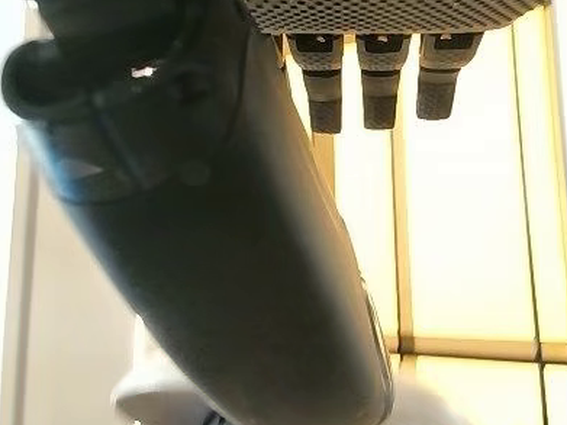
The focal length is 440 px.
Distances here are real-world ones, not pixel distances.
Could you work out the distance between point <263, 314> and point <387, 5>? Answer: It comes to 0.058 m.
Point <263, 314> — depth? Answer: Estimated at 0.069 m.
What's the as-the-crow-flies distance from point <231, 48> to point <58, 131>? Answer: Around 0.021 m, point to point.
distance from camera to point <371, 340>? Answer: About 0.089 m.
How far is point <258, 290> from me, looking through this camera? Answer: 0.066 m from the camera.
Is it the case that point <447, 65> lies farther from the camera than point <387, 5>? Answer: Yes
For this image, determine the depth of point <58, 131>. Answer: Its depth is about 0.052 m.
